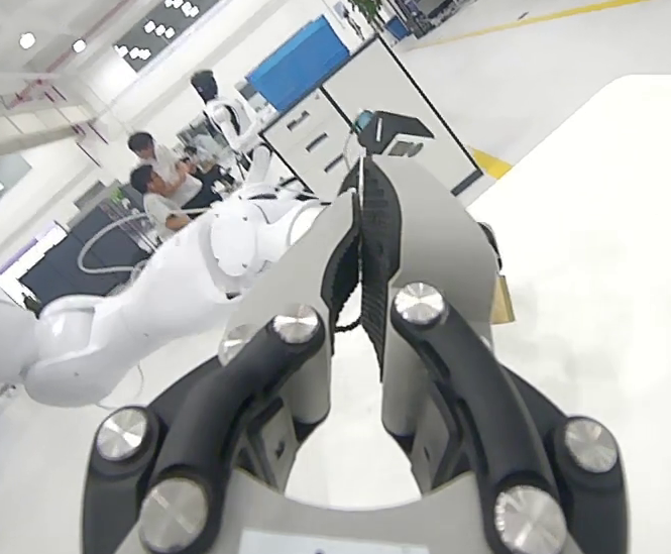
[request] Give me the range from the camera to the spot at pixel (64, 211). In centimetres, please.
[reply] 608.2cm
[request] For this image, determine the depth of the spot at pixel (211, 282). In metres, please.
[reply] 0.500m
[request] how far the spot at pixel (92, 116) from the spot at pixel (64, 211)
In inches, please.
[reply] 51.2in
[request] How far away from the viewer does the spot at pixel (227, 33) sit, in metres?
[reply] 6.024m
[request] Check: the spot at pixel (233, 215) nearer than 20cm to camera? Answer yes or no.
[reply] No
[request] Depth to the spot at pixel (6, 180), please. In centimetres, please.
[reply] 587.1cm
